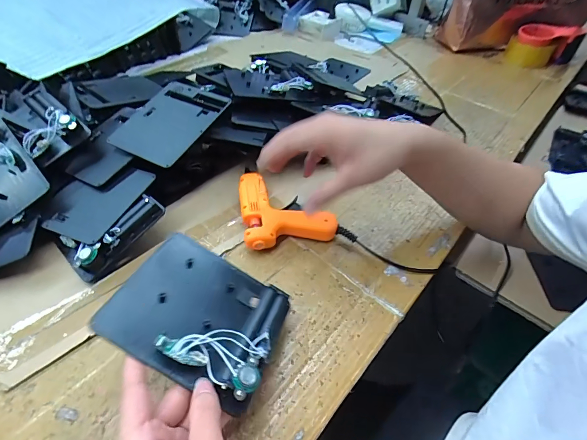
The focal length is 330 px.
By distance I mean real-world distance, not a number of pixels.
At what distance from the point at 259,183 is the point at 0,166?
11.73 inches

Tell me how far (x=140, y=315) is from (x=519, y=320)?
1.500ft

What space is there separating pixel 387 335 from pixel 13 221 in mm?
420

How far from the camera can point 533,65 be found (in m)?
0.824

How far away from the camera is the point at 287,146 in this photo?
0.329m

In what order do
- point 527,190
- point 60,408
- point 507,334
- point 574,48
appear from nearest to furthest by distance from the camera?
point 60,408
point 527,190
point 507,334
point 574,48

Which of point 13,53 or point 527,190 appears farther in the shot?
point 13,53

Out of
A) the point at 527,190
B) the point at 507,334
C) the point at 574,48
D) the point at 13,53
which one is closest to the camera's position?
the point at 527,190

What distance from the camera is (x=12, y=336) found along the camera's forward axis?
312 mm

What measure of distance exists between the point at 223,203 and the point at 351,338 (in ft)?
0.777

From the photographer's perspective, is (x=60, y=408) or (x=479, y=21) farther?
(x=479, y=21)

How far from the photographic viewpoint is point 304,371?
1.006ft

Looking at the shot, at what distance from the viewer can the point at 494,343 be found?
0.448m

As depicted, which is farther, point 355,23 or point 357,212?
point 355,23

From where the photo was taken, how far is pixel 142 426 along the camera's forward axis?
0.209m

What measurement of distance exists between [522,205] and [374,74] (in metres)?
0.486

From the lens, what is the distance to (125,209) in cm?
37.8

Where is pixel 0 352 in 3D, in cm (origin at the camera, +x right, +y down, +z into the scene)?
(-26.8, 12.2, 30.2)

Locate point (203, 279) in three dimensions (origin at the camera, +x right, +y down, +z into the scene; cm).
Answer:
(-8.2, 5.4, 30.1)

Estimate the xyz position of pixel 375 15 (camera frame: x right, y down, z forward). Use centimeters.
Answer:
(23.2, -57.9, 93.4)

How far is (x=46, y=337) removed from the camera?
0.314 metres

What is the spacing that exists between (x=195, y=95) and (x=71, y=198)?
0.683 ft

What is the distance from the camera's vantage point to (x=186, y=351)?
24.7 centimetres
